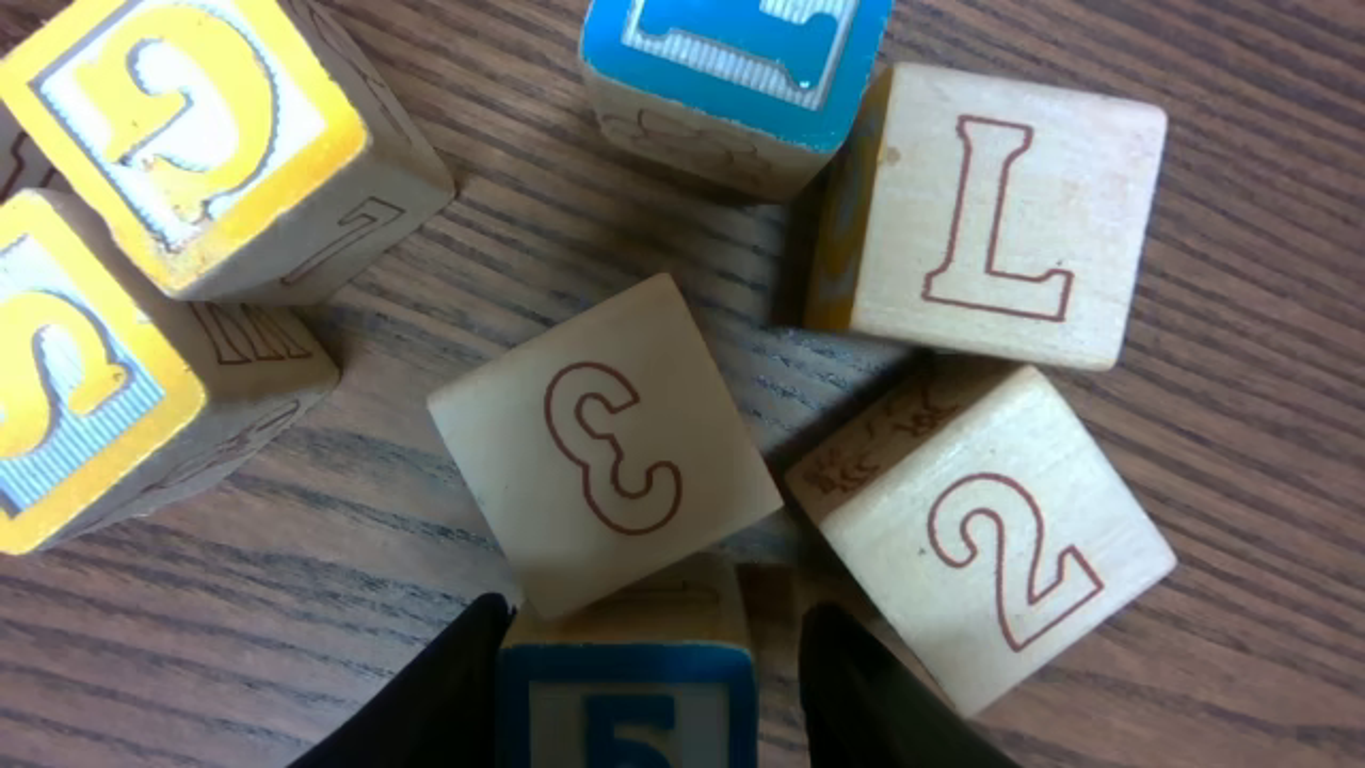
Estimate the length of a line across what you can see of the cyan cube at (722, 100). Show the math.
Actual size ≈ 3.0 cm
Endpoints: (591, 100), (860, 100)
Apparent size = 860 - 591 = 269 px
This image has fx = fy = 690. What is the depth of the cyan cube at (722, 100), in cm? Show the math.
Depth = focal length * actual size / apparent size = 690 * 3.0 / 269 = 7.7 cm
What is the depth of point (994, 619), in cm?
7.6
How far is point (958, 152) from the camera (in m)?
0.073
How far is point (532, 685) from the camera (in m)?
0.074
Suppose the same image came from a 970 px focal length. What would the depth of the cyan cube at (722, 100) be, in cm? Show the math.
Depth = focal length * actual size / apparent size = 970 * 3.0 / 269 = 10.8 cm
